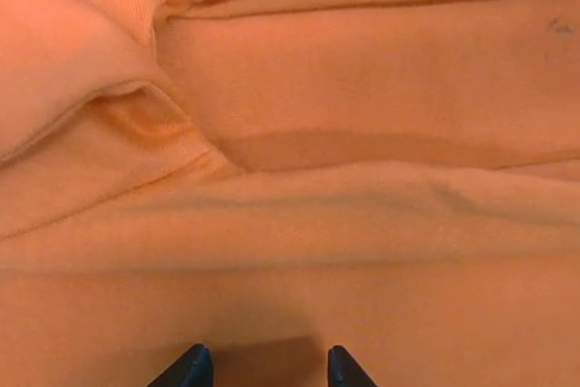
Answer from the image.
In the pointing direction, the distance still to close between the jaws and the orange cloth seen at [464, 144] is 4.1 centimetres.
The left-right offset of the orange cloth seen at [464, 144] with respect to the end effector is 4.9 centimetres to the right.
